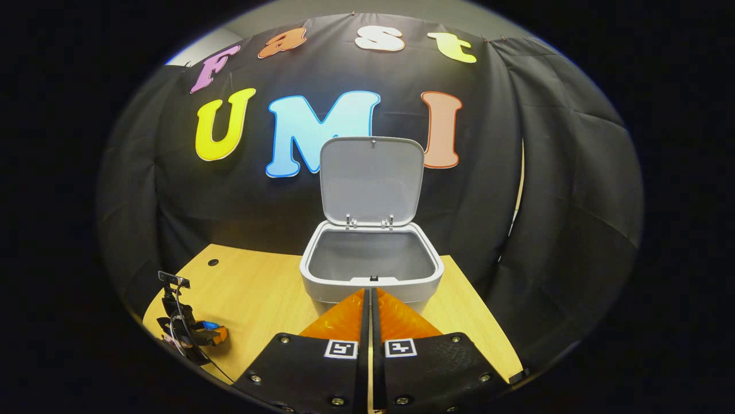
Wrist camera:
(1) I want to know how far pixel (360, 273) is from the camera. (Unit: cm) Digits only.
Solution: 43.4
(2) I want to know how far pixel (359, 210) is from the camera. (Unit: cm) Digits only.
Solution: 36.3
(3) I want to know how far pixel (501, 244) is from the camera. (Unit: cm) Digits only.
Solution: 59.4
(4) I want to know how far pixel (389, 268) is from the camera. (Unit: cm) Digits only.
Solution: 42.6
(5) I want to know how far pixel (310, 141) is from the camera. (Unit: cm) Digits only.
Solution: 48.2
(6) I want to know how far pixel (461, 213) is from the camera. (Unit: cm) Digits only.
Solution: 62.3
